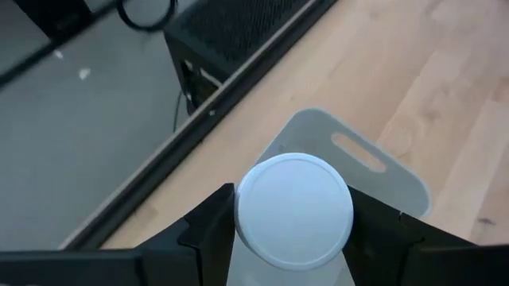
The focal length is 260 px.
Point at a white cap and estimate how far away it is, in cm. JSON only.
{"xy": [294, 206], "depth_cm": 7.8}
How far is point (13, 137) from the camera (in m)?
1.144
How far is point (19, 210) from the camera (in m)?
1.048
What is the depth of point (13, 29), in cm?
131.2
